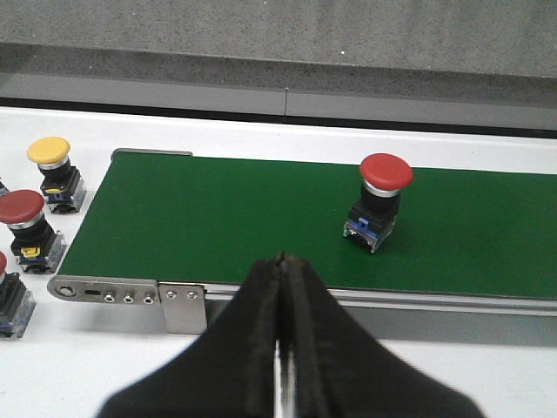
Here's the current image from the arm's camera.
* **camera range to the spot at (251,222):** 36.6cm
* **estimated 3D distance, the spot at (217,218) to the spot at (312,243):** 8.5cm
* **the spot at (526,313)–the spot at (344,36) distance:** 41.0cm
